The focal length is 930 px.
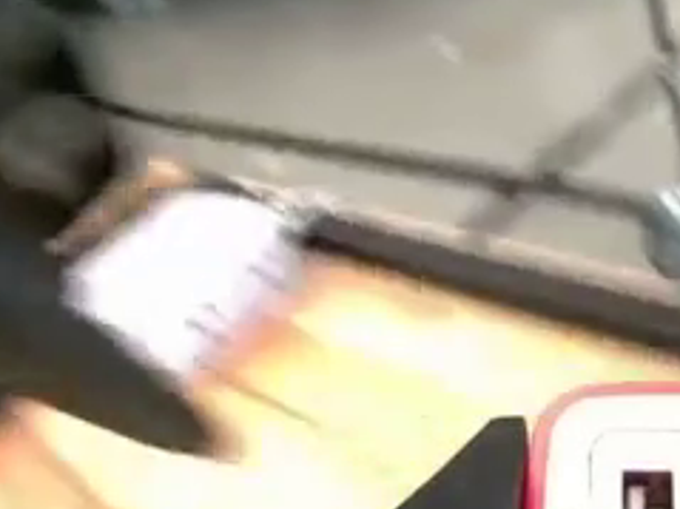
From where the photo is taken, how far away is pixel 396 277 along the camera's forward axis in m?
0.514

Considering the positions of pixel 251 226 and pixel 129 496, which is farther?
pixel 251 226

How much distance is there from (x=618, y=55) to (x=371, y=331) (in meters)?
2.158

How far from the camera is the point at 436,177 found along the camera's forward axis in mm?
2264

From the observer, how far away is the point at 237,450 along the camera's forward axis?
448 millimetres

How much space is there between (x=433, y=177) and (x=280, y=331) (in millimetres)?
1785

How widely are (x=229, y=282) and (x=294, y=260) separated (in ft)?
0.150

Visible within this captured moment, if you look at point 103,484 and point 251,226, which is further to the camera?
point 251,226

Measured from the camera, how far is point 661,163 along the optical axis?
1.894 metres

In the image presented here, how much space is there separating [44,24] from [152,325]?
0.278 m

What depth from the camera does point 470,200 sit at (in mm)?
2119

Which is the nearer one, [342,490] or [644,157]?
[342,490]

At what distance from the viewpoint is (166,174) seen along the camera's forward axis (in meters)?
0.711

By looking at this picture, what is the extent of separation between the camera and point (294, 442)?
43.6cm

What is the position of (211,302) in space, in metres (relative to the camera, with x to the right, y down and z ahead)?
(-0.064, 0.026, 0.514)

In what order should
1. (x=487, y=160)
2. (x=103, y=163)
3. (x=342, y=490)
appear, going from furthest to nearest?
(x=487, y=160) → (x=342, y=490) → (x=103, y=163)

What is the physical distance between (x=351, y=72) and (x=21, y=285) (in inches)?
116.70

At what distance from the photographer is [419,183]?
228.9 cm

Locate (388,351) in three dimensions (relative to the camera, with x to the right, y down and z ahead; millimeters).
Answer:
(25, 48, 464)

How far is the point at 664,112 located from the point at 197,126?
168.3cm

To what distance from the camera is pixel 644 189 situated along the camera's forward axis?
6.035ft

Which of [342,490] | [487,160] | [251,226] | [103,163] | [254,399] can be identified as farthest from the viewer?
[487,160]

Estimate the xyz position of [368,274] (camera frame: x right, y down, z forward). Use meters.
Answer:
(0.017, 0.011, 0.529)
